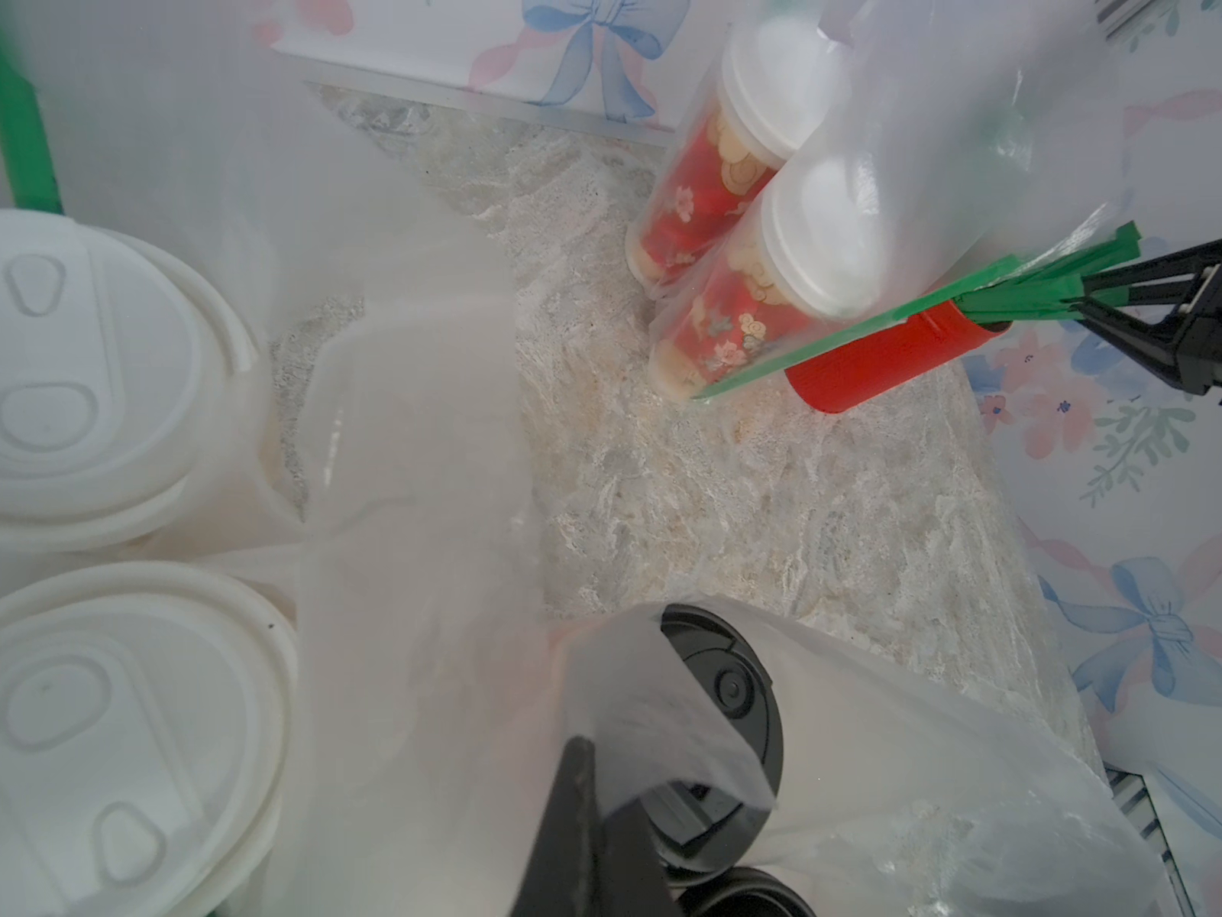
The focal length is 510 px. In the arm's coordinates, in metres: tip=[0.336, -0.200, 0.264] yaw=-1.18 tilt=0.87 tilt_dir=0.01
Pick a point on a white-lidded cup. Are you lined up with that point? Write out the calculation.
White-lidded cup: pixel (65, 354)
Where the gripper would land if it went straight down: (438, 684)
Offset right in the picture ≈ -0.124 m
Offset up in the picture ≈ 0.088 m
Picture right, in the arm's axes = (cos(yaw), sin(yaw)) = (cos(-1.18), sin(-1.18)) = (0.381, -0.925)
Picture up, in the arm's axes = (-sin(yaw), cos(yaw)) = (0.925, 0.381)
Move = offset right × picture right + offset up × picture up = -0.124 × (0.381, -0.925) + 0.088 × (0.925, 0.381) = (0.034, 0.148) m
Goal = tip + move = (0.336, -0.200) + (0.034, 0.148) = (0.370, -0.052) m
Length of the move = √(0.034² + 0.148²) = 0.152 m
Lined up (within 0.02 m)? 0.152 ≥ 0.02, so no
